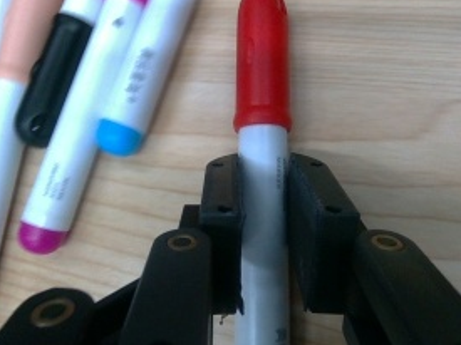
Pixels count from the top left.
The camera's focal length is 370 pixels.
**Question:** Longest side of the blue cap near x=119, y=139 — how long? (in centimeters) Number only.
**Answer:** 1.4

